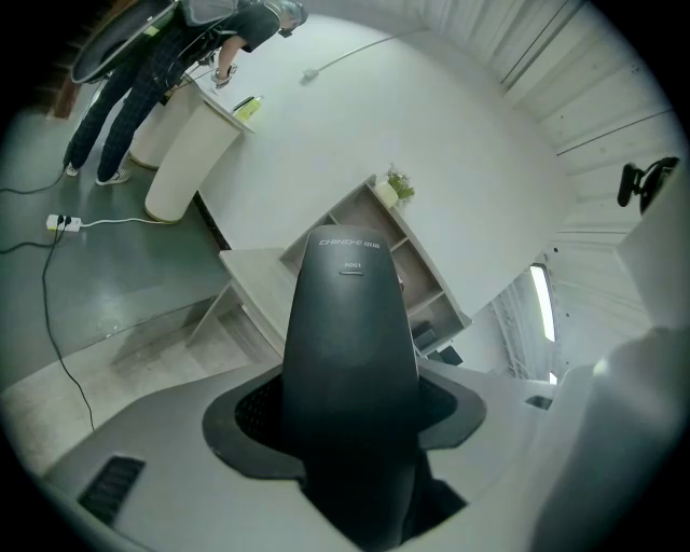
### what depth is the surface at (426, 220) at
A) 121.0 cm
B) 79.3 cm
B

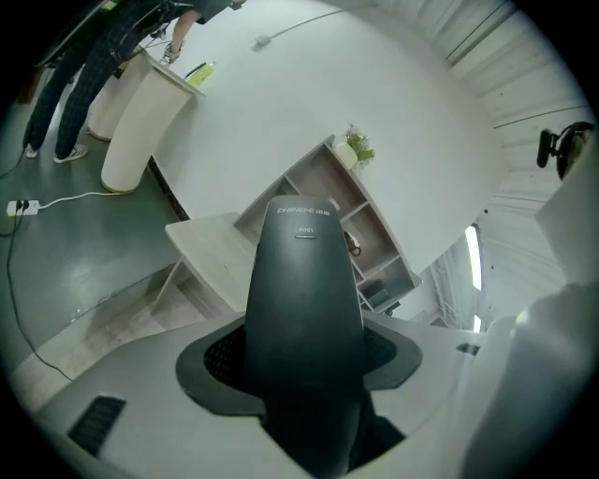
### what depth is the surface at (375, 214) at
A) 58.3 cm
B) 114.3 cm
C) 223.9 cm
A

